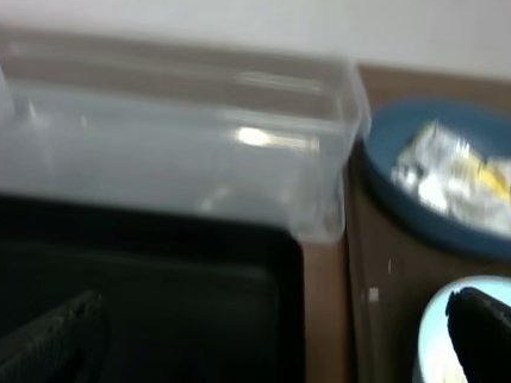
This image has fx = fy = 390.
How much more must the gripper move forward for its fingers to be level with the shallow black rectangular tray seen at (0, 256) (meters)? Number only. 0.136
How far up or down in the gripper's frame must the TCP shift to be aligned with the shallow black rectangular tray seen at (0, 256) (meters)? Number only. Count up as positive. -0.092
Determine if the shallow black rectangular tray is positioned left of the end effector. Yes
